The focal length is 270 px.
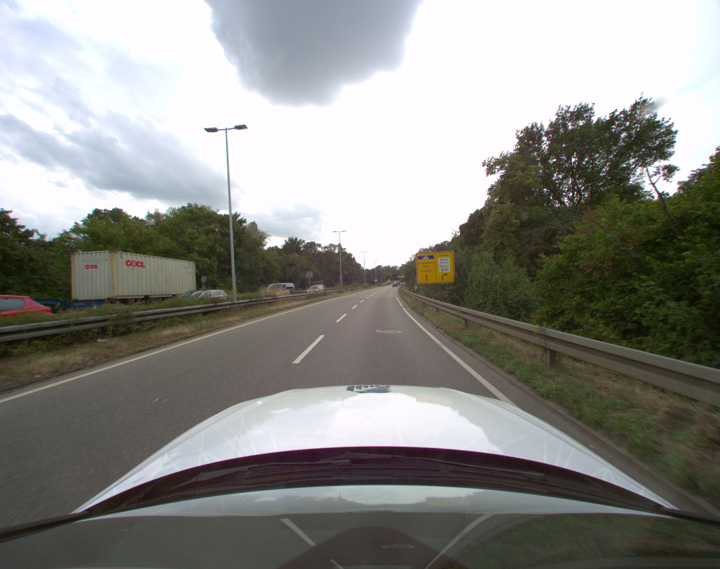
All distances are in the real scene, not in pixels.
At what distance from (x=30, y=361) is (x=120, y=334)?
2.64 meters

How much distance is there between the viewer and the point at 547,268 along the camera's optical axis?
9812 millimetres

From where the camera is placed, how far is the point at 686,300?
19.1 ft

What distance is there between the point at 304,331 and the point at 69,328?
569cm

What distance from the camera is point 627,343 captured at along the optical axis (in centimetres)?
621

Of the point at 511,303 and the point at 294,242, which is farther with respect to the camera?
the point at 294,242

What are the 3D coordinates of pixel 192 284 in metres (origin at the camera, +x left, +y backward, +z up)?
(12.85, -20.08, -0.10)

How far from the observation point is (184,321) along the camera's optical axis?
10.2 meters

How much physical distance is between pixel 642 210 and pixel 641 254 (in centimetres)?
119

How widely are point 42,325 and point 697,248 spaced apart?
1450cm

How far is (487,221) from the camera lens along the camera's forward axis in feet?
76.1

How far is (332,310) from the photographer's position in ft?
53.1

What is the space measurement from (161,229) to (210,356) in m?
42.2

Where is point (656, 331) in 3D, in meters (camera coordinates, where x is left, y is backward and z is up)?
(-6.75, -6.24, -1.12)

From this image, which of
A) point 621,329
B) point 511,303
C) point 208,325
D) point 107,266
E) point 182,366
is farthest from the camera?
point 107,266

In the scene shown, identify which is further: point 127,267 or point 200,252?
point 200,252

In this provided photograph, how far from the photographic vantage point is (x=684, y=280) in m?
5.91

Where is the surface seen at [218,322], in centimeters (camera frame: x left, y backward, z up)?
(579, -1064, -154)

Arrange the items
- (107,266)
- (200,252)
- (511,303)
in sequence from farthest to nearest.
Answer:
(200,252), (107,266), (511,303)

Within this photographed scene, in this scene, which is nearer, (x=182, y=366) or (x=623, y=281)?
(x=182, y=366)

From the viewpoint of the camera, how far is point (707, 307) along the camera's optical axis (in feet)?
16.8

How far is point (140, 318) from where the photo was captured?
8.36 meters

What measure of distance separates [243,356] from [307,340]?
6.19 ft
